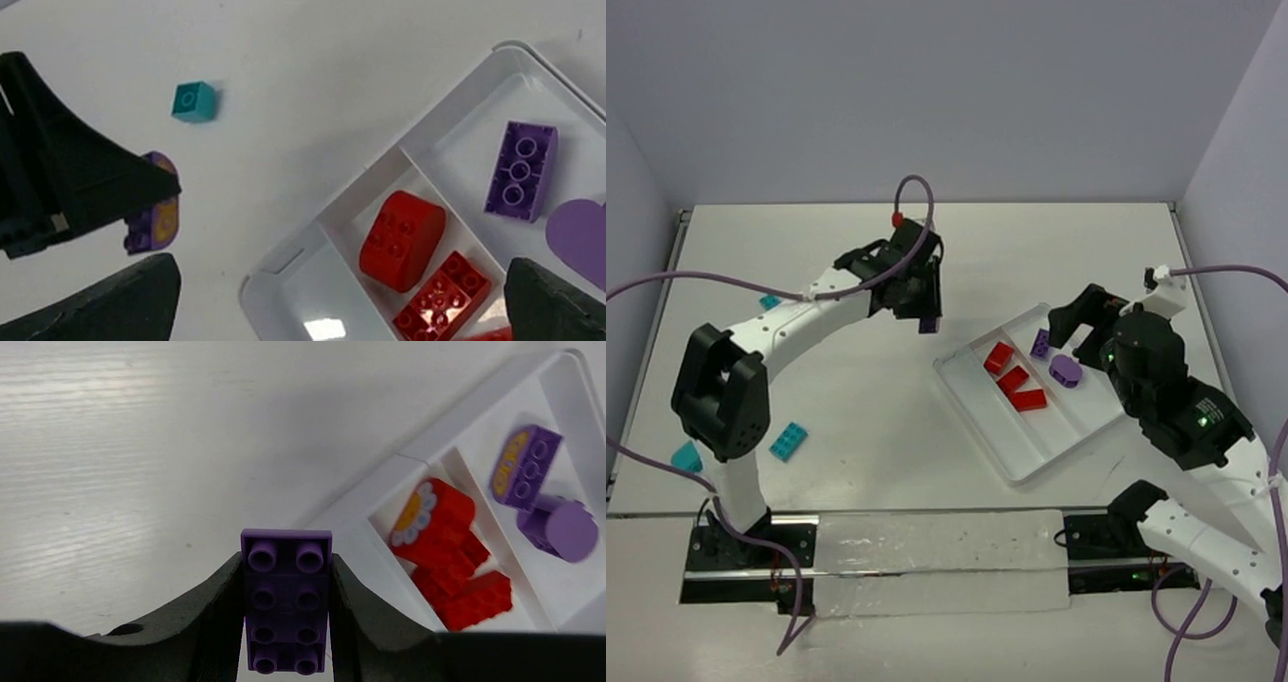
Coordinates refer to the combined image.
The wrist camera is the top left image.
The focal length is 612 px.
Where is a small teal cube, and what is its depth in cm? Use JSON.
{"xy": [197, 103], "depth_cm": 54.3}
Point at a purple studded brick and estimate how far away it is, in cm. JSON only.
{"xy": [521, 169], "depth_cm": 39.2}
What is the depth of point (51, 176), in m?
0.303
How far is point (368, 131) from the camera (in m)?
0.476
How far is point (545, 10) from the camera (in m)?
0.435
